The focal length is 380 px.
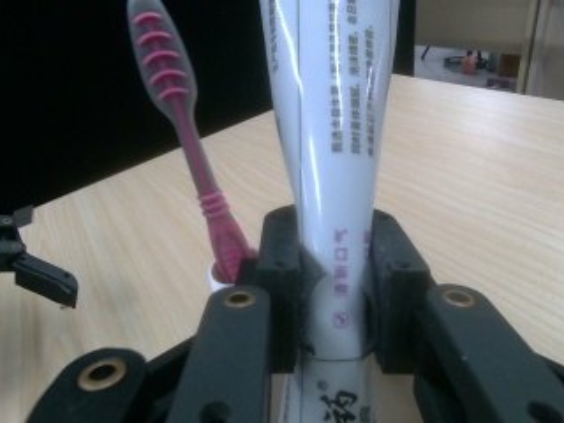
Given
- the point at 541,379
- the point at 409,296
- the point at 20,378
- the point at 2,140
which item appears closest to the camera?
the point at 541,379

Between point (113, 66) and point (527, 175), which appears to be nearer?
point (527, 175)

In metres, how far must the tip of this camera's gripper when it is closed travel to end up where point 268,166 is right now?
0.309

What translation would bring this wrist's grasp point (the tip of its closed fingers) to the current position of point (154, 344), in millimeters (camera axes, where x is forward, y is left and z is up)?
(134, 93, -79)

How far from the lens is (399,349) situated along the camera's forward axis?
75 millimetres

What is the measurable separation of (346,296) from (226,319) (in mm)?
29

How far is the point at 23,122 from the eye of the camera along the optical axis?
48.5 cm

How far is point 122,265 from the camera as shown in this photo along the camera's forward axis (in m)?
0.322

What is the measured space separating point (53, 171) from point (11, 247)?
0.335 metres

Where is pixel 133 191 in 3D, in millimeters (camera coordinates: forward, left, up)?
(428, 165, 23)

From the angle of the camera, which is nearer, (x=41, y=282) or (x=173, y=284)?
(x=41, y=282)

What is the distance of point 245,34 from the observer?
570 mm

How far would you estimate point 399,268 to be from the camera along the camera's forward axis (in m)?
0.072

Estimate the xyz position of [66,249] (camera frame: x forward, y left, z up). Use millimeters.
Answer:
(360, 201, -35)

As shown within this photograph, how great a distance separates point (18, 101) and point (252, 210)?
13.73 inches

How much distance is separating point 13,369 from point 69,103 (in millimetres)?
365

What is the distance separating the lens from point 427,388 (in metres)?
0.066

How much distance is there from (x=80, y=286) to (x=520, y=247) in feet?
1.079

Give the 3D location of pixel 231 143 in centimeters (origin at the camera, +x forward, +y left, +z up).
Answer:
(48.5, 6.3, 8.6)

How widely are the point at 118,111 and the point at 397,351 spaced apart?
1.812ft

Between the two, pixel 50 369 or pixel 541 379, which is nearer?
pixel 541 379

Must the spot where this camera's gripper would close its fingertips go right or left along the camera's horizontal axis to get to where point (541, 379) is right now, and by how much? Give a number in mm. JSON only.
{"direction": "right", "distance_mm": 23}

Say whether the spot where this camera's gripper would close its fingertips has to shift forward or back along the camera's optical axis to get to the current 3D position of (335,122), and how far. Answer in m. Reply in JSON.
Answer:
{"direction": "back", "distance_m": 0.033}

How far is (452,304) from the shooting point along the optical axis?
0.067 metres

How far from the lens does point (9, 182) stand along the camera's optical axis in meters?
0.499

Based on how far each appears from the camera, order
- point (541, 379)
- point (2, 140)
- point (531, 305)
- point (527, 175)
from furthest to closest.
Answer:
1. point (2, 140)
2. point (527, 175)
3. point (531, 305)
4. point (541, 379)

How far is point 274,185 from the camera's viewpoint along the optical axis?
0.379 meters
